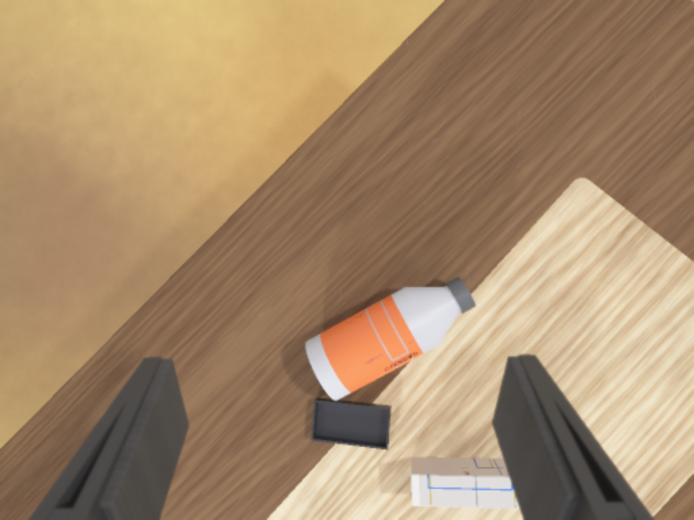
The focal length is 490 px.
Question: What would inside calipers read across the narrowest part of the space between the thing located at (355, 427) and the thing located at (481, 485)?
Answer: About 23mm

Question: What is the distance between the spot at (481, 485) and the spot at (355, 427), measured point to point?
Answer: About 120mm

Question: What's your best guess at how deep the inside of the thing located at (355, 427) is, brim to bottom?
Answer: About 12mm

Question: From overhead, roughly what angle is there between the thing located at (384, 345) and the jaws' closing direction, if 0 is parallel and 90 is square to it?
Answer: About 28 deg

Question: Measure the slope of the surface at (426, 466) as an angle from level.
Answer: About 90 deg

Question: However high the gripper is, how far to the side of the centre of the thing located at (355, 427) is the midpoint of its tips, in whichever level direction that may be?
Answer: About 101mm

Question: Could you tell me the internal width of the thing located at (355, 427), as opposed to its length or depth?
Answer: About 33mm

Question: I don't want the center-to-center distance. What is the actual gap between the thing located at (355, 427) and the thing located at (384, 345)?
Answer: About 9mm

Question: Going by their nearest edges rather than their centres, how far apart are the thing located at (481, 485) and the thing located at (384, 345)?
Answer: About 79mm

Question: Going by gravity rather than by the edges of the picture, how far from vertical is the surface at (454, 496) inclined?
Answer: About 90 deg

